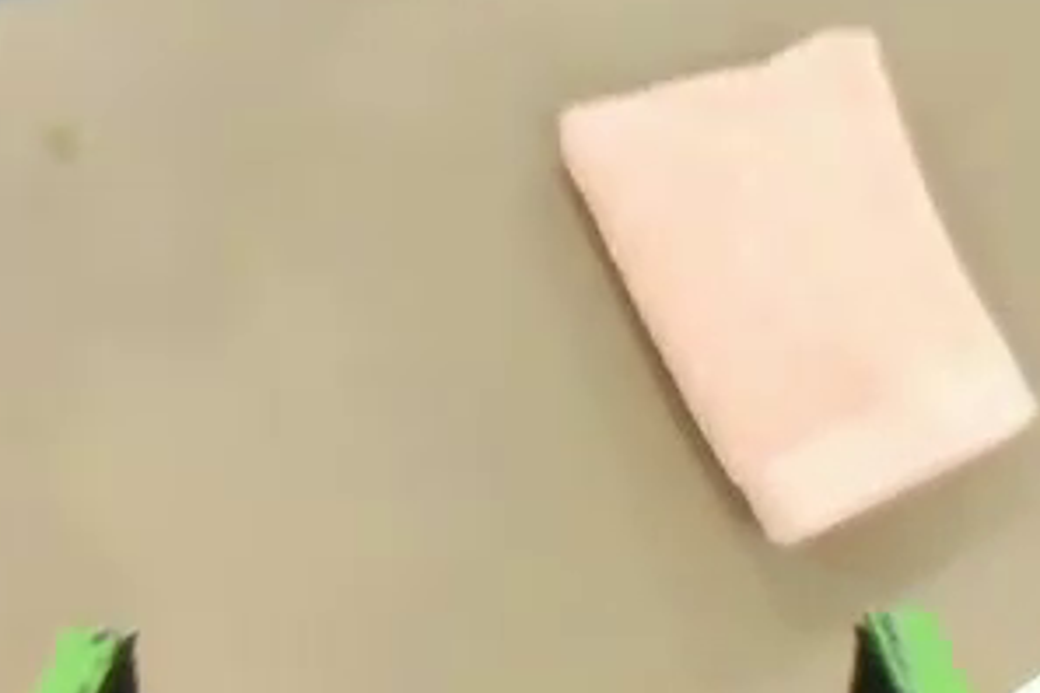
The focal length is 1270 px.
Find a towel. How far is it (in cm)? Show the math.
Position in the image: (842, 365)
Opposite edges: (709, 74), (894, 494)
Size in the image = √((894 − 709)² + (494 − 74)²) = 459 px
Real size ≈ 24.6 cm
Distance from the camera = focal length × real size ÷ size in the image = 1270 × 24.6 ÷ 459 = 68.1 cm
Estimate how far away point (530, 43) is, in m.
0.730
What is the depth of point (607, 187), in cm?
66.2
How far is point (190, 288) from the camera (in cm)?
63.7
